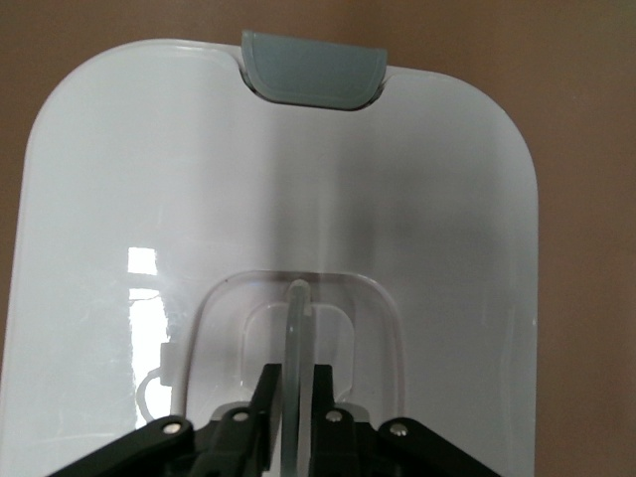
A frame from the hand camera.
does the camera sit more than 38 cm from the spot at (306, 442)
no
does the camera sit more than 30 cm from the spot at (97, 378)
no
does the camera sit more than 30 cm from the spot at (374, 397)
no
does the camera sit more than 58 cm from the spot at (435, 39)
no
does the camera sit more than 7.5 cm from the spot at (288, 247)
yes
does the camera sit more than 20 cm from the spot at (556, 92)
yes
